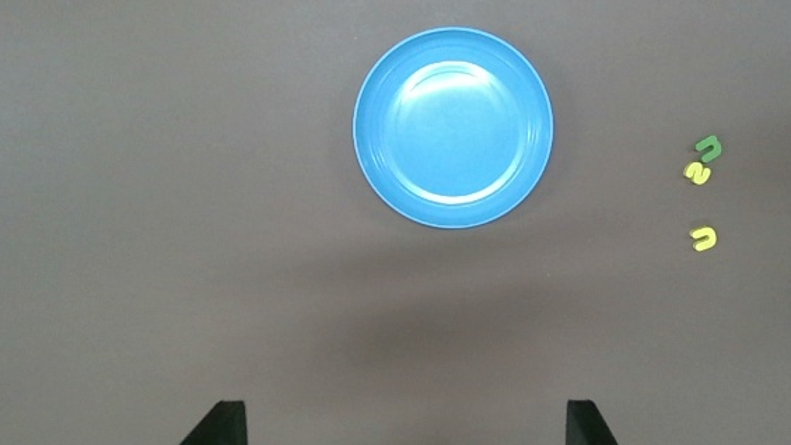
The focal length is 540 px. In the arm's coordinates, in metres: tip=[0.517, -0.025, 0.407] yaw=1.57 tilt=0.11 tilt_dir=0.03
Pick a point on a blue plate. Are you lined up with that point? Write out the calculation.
Blue plate: at (452, 129)
Where the gripper would land: (431, 192)
Offset right in the picture ~ 0.023 m
Offset up in the picture ~ 0.064 m
Picture right, in the arm's axes = (cos(yaw), sin(yaw)) = (cos(1.57), sin(1.57)) = (0.001, 1.000)
Picture up, in the arm's axes = (-sin(yaw), cos(yaw)) = (-1.000, 0.001)
Move = offset right * picture right + offset up * picture up = 0.023 * (0.001, 1.000) + 0.064 * (-1.000, 0.001) = (-0.064, 0.023) m
New position = tip + move = (0.517, -0.025) + (-0.064, 0.023) = (0.453, -0.002) m
Length of the move = sqrt((-0.064)**2 + 0.023**2) = 0.068 m
Lined up (within 0.02 m)? 0.068 >= 0.02, so no
